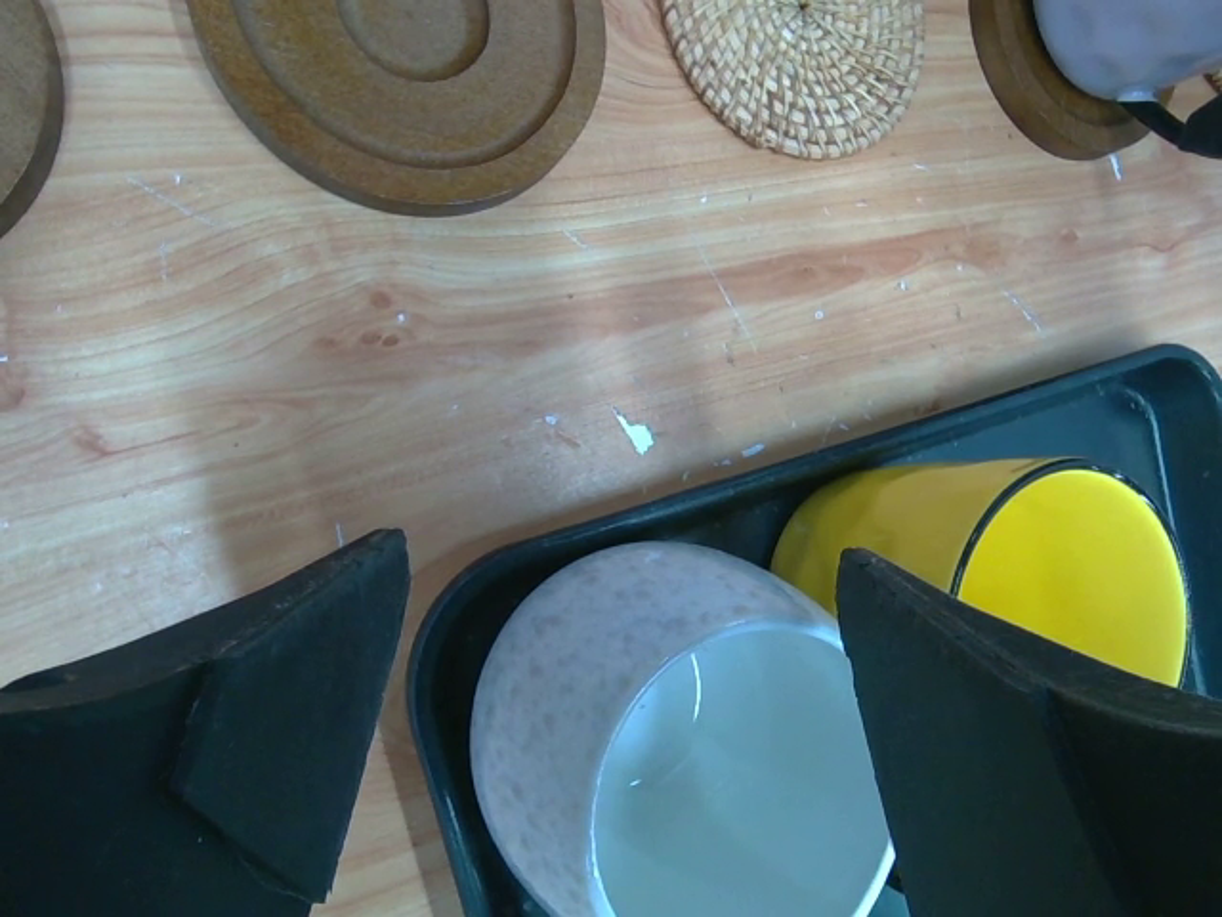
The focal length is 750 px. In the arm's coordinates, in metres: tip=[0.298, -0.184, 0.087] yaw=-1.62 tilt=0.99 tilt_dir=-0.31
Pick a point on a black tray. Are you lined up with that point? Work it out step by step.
Black tray: at (1142, 411)
Spot straight below the gripper: (547, 545)
Error right in the picture ≈ 0.272 m
Error up in the picture ≈ 0.057 m
Picture right, in the arm's axes = (cos(yaw), sin(yaw)) = (cos(-1.62), sin(-1.62)) = (-0.049, -0.999)
Picture up, in the arm's axes = (-sin(yaw), cos(yaw)) = (0.999, -0.049)
Move = error right * picture right + error up * picture up = 0.272 * (-0.049, -0.999) + 0.057 * (0.999, -0.049) = (0.044, -0.275) m
Target = tip + move = (0.298, -0.184) + (0.044, -0.275) = (0.342, -0.459) m
Length of the move = sqrt(0.044^2 + (-0.275)^2) = 0.278 m
Lined up (within 0.02 m)? 0.278 >= 0.02, so no
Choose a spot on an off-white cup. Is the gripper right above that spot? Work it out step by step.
Off-white cup: at (673, 755)
Spot straight below the gripper: (547, 545)
Error right in the picture ≈ 0.044 m
Error up in the picture ≈ -0.064 m
Picture right, in the arm's axes = (cos(yaw), sin(yaw)) = (cos(-1.62), sin(-1.62)) = (-0.049, -0.999)
Picture up, in the arm's axes = (-sin(yaw), cos(yaw)) = (0.999, -0.049)
Move = error right * picture right + error up * picture up = 0.044 * (-0.049, -0.999) + (-0.064) * (0.999, -0.049) = (-0.066, -0.041) m
Target = tip + move = (0.298, -0.184) + (-0.066, -0.041) = (0.232, -0.225) m
Length of the move = sqrt((-0.066)^2 + (-0.041)^2) = 0.078 m
Lined up (within 0.02 m)? 0.078 >= 0.02, so no
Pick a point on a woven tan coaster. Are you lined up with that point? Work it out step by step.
Woven tan coaster: at (808, 77)
Spot straight below the gripper: (547, 545)
Error right in the picture ≈ 0.089 m
Error up in the picture ≈ 0.158 m
Picture right, in the arm's axes = (cos(yaw), sin(yaw)) = (cos(-1.62), sin(-1.62)) = (-0.049, -0.999)
Picture up, in the arm's axes = (-sin(yaw), cos(yaw)) = (0.999, -0.049)
Move = error right * picture right + error up * picture up = 0.089 * (-0.049, -0.999) + 0.158 * (0.999, -0.049) = (0.153, -0.097) m
Target = tip + move = (0.298, -0.184) + (0.153, -0.097) = (0.451, -0.281) m
Length of the move = sqrt(0.153^2 + (-0.097)^2) = 0.181 m
Lined up (within 0.02 m)? 0.181 >= 0.02, so no
